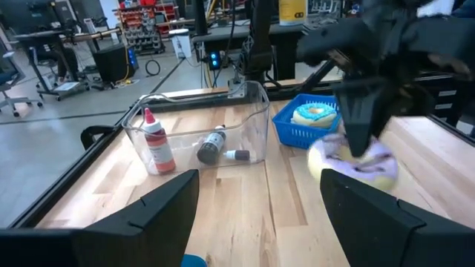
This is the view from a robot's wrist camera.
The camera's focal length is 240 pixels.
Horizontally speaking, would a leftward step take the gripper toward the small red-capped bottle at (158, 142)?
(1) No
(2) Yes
2
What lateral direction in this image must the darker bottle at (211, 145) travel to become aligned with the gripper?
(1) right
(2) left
1
